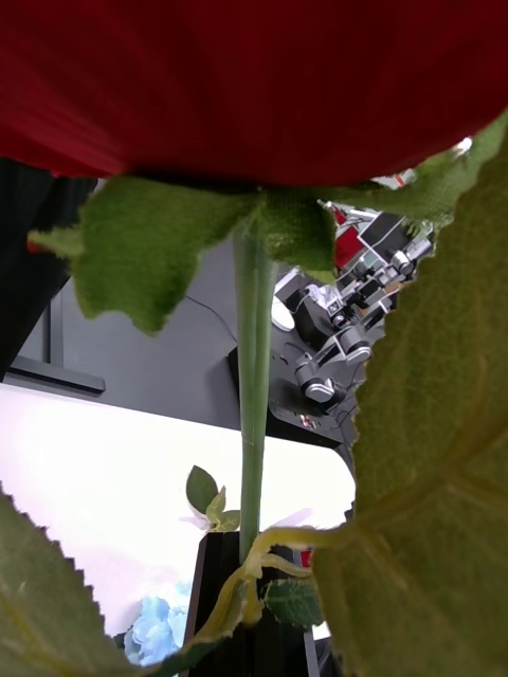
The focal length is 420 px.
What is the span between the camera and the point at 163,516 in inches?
20.62

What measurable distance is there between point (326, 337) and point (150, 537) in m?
3.427

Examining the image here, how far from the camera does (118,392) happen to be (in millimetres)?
1720

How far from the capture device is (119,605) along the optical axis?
41.4 centimetres

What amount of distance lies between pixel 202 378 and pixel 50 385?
91.5 centimetres

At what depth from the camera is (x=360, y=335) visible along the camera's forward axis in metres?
2.290

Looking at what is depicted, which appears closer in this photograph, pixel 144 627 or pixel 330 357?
pixel 144 627

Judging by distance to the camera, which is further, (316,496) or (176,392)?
(176,392)

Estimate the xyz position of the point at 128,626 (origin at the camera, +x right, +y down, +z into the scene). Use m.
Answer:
(-0.123, 0.288, 0.409)

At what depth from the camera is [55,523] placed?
422 mm

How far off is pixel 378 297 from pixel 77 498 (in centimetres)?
215.6

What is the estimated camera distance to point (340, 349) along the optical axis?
235.1cm

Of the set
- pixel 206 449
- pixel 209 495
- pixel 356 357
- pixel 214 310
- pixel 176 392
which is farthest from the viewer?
pixel 214 310

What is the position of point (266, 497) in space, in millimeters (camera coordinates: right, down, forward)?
(24, 267, 694)

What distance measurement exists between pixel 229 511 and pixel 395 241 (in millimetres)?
3236

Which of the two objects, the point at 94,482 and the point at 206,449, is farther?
the point at 206,449

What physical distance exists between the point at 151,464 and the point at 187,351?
5.812ft

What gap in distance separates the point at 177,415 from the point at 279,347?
1.482m

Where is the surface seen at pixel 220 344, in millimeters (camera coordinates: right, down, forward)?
(-198, 36, 2659)

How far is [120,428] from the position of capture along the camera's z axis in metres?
0.568

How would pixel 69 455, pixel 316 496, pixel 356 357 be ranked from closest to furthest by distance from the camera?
pixel 69 455 < pixel 316 496 < pixel 356 357

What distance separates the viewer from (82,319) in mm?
1850

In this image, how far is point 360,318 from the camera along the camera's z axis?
2.416 metres
